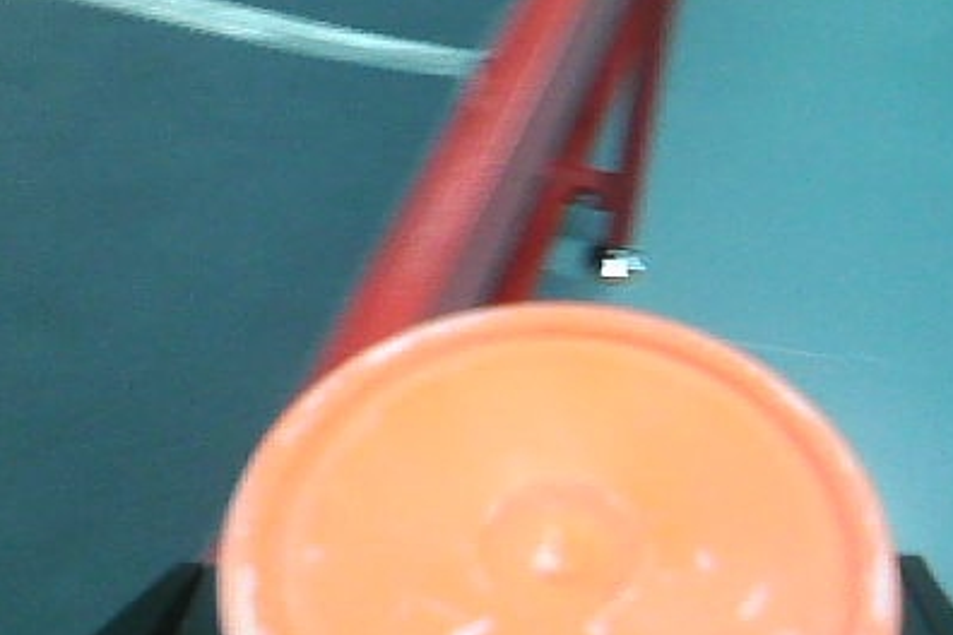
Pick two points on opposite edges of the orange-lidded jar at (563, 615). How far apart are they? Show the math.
Real size ≈ 5.0 cm
Edge pixels: (220, 615), (901, 615)
Size in pixels = 901 − 220 = 681 px
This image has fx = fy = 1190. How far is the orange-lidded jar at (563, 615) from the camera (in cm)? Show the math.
Distance from the camera = focal length × real size ÷ size in pixels = 1190 × 5.0 ÷ 681 = 8.7 cm
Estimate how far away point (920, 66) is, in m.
2.30
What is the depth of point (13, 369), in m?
0.48
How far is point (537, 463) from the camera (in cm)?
9.7
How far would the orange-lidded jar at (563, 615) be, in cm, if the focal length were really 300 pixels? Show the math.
Distance from the camera = focal length × real size ÷ size in pixels = 300 × 5.0 ÷ 681 = 2.2 cm
